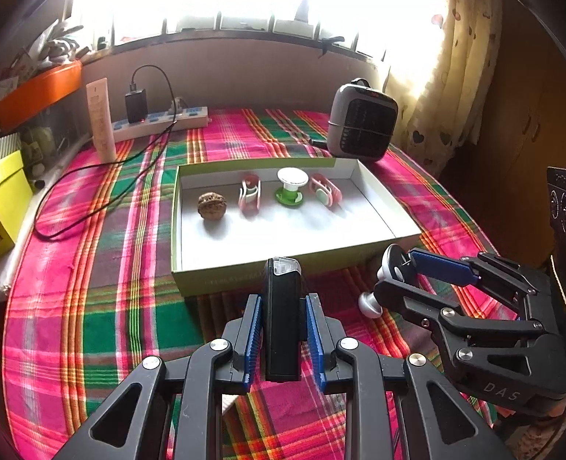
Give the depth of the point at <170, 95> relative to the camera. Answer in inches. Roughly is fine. 18 in
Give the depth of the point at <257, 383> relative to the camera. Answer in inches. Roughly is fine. 5 in
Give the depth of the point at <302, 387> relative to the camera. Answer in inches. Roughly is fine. 5 in
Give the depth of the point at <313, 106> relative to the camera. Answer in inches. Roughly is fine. 24 in
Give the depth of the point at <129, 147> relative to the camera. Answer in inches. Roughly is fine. 13 in
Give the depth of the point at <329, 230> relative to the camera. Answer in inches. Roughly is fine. 10 in
